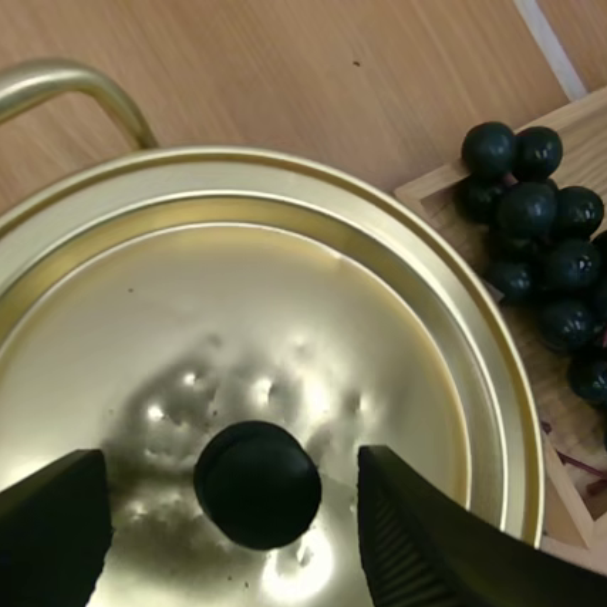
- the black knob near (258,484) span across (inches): 1
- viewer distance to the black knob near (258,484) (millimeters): 113
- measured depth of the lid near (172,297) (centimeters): 14
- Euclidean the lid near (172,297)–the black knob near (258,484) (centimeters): 5
